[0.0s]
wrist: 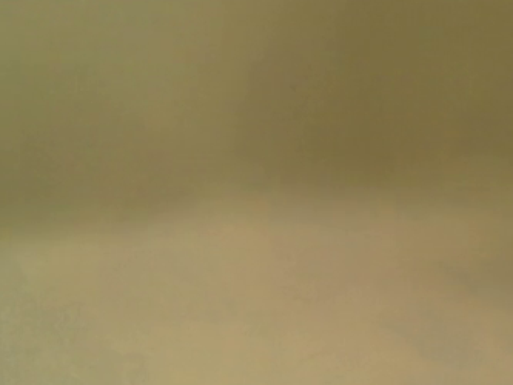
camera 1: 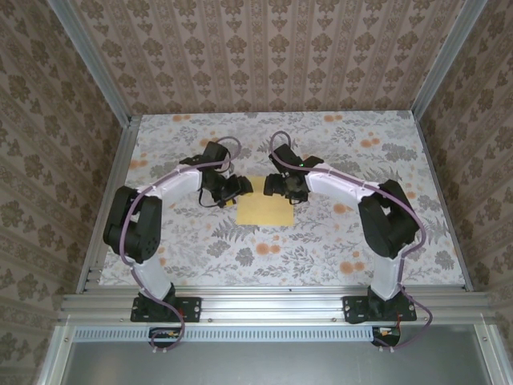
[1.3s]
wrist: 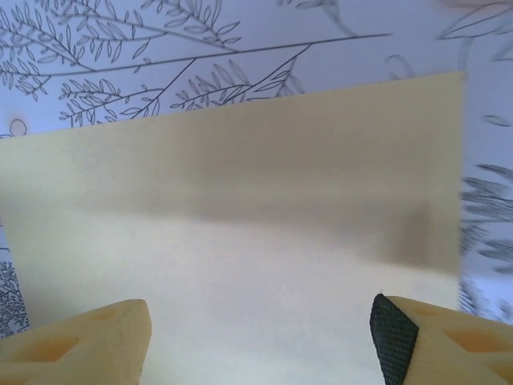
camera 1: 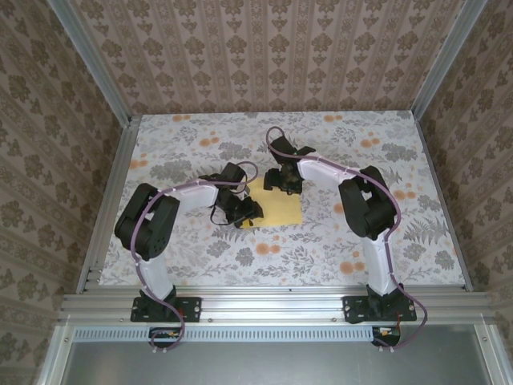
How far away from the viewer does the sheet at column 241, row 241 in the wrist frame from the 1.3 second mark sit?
approximately 12.0 cm
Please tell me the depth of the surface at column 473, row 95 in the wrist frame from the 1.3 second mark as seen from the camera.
approximately 9.4 cm
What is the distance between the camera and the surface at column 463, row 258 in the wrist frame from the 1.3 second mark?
approximately 10.4 cm
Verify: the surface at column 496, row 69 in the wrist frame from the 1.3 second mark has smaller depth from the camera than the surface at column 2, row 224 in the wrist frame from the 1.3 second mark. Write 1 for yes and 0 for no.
1
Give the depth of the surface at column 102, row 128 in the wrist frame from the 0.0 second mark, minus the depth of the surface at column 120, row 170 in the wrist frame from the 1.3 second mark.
4.5 cm
